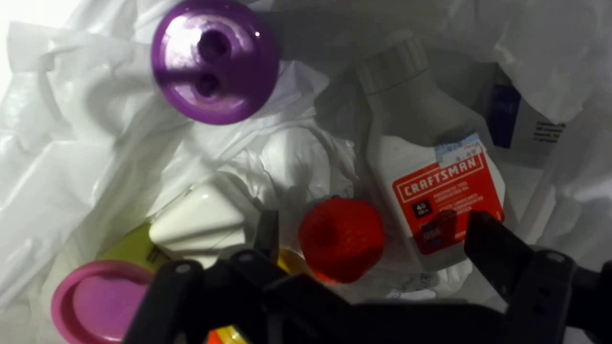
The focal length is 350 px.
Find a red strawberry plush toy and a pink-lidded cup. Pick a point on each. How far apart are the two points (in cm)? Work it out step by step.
Red strawberry plush toy: pixel (342, 241), depth ≈ 17.0 cm
Pink-lidded cup: pixel (103, 303), depth ≈ 15.6 cm
Difference across the image ≈ 11.0 cm
Depth difference = 17.0 − 15.6 = 1.4 cm
Distance = √(difference across the image² + depth difference²) = √(11.0² + 1.4²) = 11.1 cm
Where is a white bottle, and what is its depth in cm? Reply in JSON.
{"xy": [430, 114], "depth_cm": 15.9}
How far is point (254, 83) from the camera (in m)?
0.126
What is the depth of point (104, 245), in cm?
18.3
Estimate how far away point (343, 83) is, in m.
0.174
